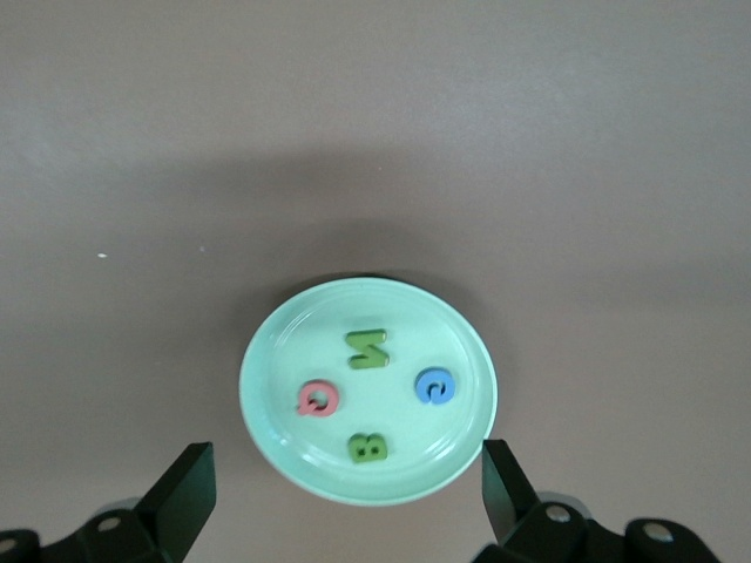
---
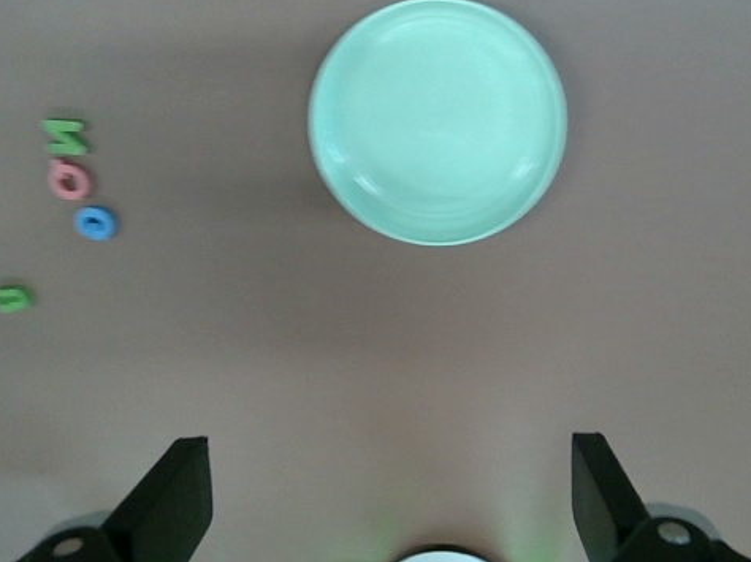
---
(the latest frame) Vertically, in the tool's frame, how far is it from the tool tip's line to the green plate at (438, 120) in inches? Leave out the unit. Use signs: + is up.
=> +4.0
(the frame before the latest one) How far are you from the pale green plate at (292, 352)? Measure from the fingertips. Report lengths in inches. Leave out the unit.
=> 8.2
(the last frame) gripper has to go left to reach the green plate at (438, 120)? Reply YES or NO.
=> NO
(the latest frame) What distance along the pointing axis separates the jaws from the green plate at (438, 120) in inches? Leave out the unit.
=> 13.8
